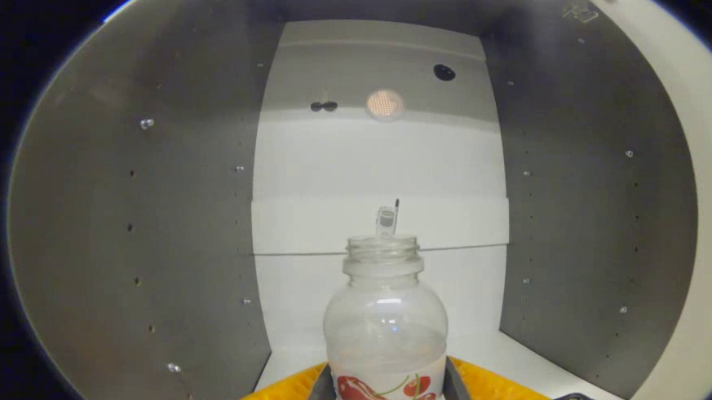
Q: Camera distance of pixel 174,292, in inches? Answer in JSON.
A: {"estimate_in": 5.3}
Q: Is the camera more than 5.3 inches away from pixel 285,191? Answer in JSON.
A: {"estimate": true}
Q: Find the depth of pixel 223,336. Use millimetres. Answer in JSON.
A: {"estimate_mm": 186}
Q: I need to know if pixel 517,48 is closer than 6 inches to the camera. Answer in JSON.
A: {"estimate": false}
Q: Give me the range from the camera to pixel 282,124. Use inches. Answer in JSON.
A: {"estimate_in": 13.2}
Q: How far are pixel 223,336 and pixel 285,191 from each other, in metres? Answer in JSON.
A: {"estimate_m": 0.207}
